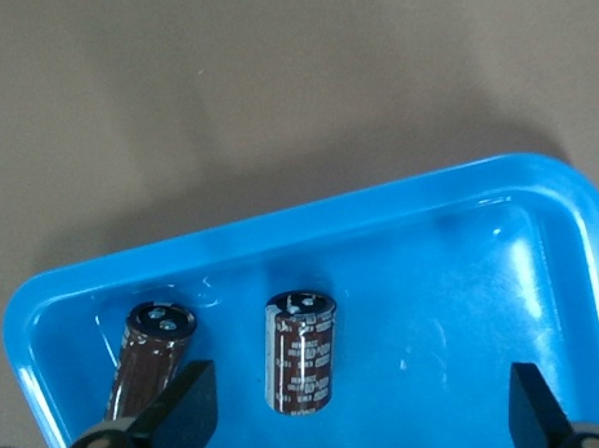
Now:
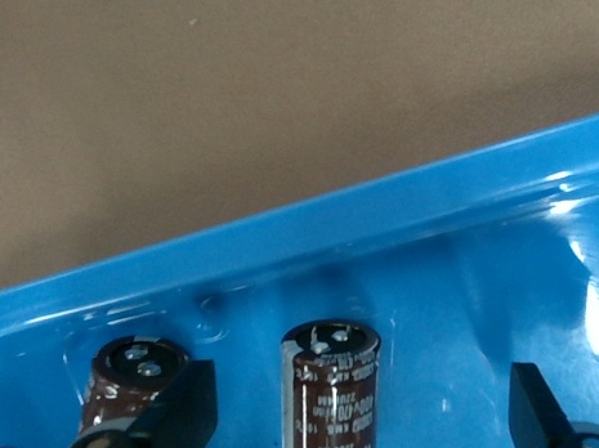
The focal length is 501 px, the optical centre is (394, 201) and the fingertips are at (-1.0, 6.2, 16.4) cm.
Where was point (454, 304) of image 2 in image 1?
[387, 280]
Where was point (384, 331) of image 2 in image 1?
[340, 299]
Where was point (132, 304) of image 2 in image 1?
[149, 280]
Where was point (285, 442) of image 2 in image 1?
[268, 374]
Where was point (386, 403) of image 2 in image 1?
[340, 348]
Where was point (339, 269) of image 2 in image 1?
[307, 255]
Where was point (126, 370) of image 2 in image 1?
[151, 325]
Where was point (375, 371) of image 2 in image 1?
[332, 325]
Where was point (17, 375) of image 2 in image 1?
[63, 328]
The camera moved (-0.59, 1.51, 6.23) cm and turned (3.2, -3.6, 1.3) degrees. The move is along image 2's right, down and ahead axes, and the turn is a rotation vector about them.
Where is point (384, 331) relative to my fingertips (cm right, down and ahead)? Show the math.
In image 1: (340, 299)
Lens distortion: small, but the shift is too small to rely on once the turn is undone
Depth ≈ 16.4 cm
Right of the camera = (x - centre x) · depth / focal length = (384 - 394) · 16.4 / 501 = -0.3 cm
Down from the camera = (y - centre y) · depth / focal length = (331 - 201) · 16.4 / 501 = 4.3 cm
Offset = (right, down, depth) - fingertips = (-0.3, 4.3, 16.4) - (-1.0, 6.2, 16.4) = (0.7, -1.9, 0.0) cm
Between the fingers? no
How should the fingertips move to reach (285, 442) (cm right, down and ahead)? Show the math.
In image 1: (268, 374)
Lens distortion: small
With the camera's turn undone = (268, 374) rotated by (-3.2, 3.6, -1.3) degrees = (303, 406)
Disparity in y = 406 - 442 = -36 px
Pixels from centre = 406 - 201 = 205 px
Depth = (focal length · move down - pixels from centre · move ahead) / disparity = (501 · 1.51 - 205 · 6.23) / (-36) = (756.51 - 1277.15) / (-36) = -520.64 / (-36) = 14.5 cm
Right of the camera = (x - centre x) · depth / focal length = (285 - 394) · 14.5 / 501 = -3.2 cm
Down from the camera = (y - centre y) · depth / focal length = (442 - 201) · 14.5 / 501 = 7.0 cm
Offset = (right, down, depth) - fingertips = (-3.2, 7.0, 14.5) - (-1.0, 6.2, 16.4) = (-2.2, 0.8, -1.9) cm
Between the fingers? maybe
